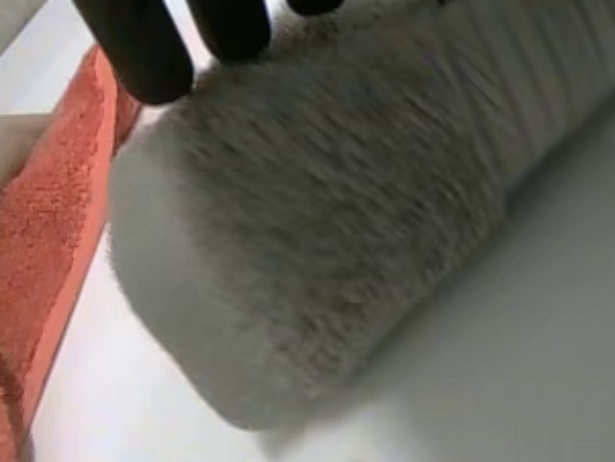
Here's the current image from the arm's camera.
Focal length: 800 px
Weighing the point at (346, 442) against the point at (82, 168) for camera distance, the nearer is the point at (346, 442).
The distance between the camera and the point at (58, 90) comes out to 45.1 centimetres.
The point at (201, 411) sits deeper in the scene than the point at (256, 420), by 3.2 centimetres.
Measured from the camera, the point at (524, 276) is 14.5 centimetres away.
